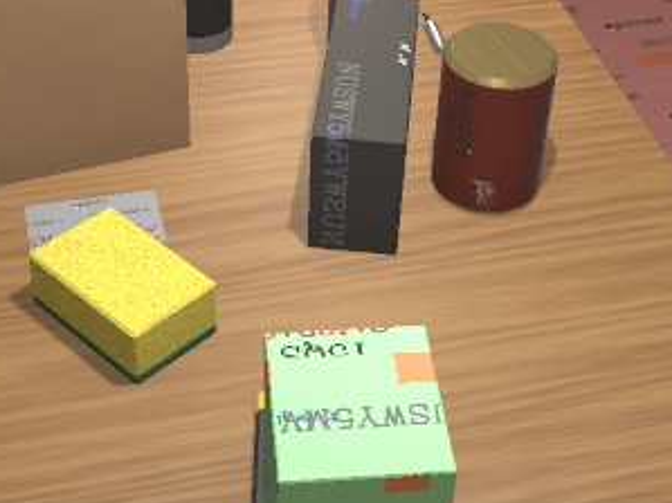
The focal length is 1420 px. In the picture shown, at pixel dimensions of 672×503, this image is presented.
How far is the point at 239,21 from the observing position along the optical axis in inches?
43.95

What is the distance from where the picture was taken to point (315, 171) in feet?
2.874

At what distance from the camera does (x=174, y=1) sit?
35.83 inches

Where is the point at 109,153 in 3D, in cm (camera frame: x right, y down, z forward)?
(-15.5, -6.7, 97.0)

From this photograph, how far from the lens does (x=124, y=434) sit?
79.8cm

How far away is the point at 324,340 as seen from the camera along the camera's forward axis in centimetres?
56.1

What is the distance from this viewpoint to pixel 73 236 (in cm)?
85.7

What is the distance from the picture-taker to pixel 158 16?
913 mm

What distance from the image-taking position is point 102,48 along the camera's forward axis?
0.913 metres

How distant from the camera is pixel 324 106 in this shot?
880 millimetres
